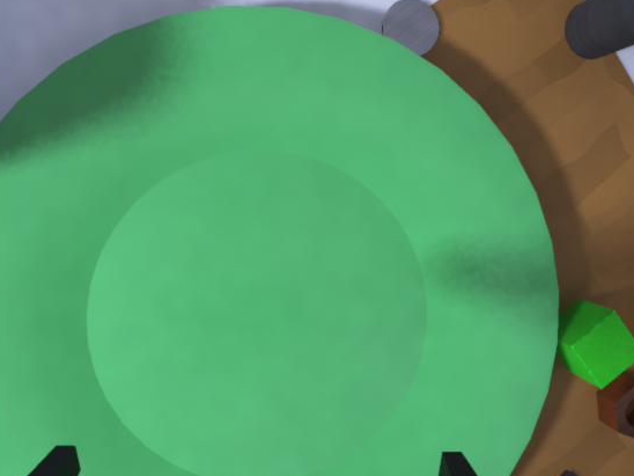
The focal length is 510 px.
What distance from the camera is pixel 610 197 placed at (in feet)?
0.816

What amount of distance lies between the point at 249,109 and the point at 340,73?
4.1 centimetres

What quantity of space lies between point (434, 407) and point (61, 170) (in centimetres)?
19.0

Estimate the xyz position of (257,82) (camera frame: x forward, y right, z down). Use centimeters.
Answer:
(21.1, -2.5, -6.4)

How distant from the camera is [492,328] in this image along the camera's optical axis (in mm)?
234

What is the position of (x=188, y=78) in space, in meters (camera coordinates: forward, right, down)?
(0.206, -0.052, -0.064)

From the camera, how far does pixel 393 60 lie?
0.211m

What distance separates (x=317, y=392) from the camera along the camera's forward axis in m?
0.234

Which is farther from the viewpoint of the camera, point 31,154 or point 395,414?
point 395,414

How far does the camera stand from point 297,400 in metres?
0.233

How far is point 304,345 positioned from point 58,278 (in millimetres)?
108

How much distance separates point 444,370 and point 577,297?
0.249 ft

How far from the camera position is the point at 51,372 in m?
0.213

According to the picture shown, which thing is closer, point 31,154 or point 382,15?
point 31,154

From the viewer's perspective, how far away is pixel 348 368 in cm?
23.5

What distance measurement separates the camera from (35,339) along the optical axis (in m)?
0.210
